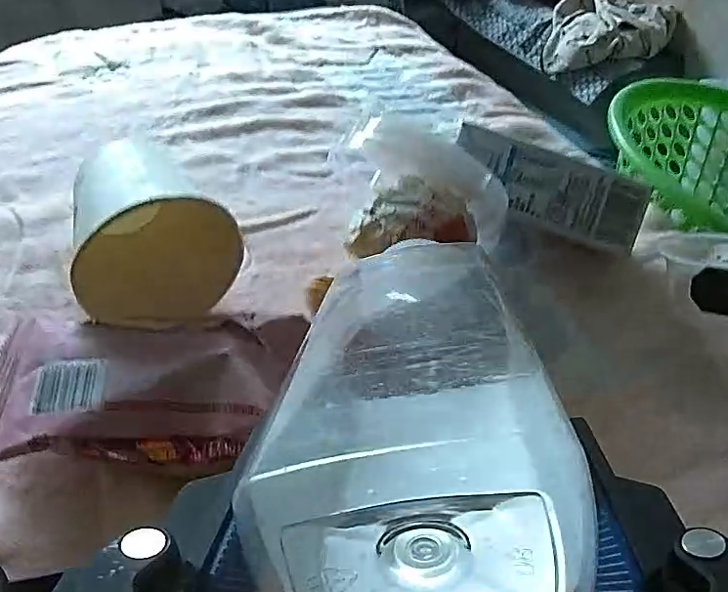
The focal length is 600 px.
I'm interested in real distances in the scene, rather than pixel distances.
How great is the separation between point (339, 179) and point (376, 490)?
0.955 feet

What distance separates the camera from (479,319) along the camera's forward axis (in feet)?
0.455

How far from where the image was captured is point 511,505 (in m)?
0.090

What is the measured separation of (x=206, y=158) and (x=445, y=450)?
31.4 cm

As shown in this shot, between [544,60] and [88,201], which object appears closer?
[88,201]

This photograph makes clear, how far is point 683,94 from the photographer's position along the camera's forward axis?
48.3 centimetres

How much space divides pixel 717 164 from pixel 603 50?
59.9 cm

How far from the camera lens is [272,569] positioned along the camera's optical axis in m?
0.092

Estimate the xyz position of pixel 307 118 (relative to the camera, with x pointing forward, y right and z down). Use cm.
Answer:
(41.9, -4.2, -12.7)

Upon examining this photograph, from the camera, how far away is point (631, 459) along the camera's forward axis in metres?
0.230

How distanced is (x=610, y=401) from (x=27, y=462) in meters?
0.248

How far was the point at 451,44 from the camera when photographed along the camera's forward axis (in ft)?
4.638

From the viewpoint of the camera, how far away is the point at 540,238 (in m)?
0.340

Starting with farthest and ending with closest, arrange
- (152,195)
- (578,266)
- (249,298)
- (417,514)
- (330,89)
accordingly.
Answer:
(330,89)
(578,266)
(249,298)
(152,195)
(417,514)

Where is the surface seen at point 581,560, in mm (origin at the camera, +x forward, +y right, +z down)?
(85, 34, 42)

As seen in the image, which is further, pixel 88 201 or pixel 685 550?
pixel 88 201

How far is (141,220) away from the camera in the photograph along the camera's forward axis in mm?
224
